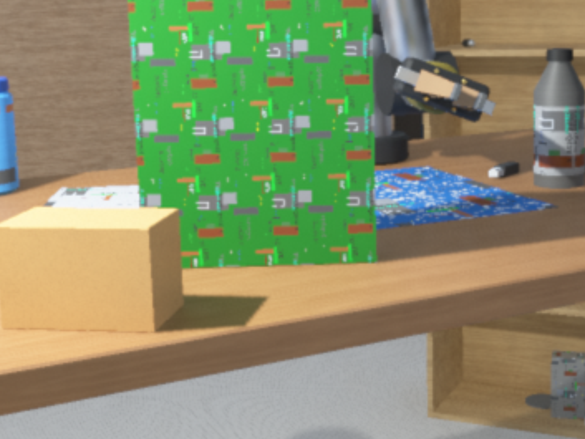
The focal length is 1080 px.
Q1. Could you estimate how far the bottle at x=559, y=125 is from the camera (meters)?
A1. 1.190

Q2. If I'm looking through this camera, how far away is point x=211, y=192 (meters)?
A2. 0.907

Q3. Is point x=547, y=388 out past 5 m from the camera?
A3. no

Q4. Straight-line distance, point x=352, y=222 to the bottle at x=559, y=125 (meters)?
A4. 0.390

